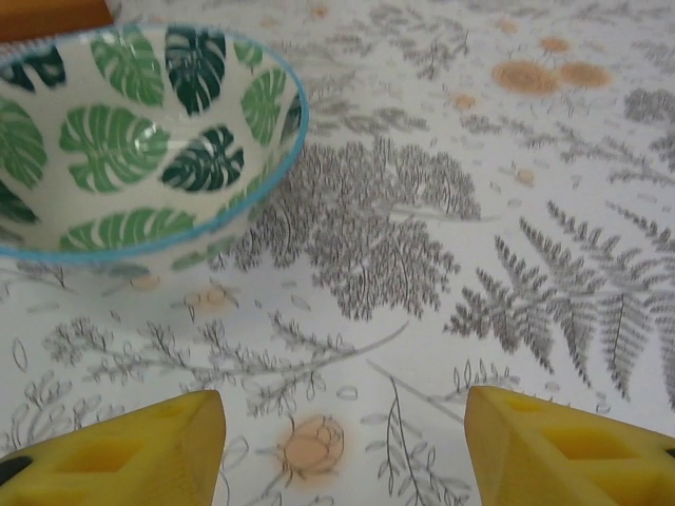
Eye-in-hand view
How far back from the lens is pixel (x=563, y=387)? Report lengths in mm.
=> 143 millimetres
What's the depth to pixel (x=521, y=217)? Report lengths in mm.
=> 190 millimetres
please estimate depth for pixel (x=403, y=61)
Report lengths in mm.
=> 268 millimetres
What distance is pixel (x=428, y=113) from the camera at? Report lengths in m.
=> 0.235 metres
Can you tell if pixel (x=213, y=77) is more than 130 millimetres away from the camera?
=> yes
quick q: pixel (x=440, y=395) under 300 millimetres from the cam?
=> yes
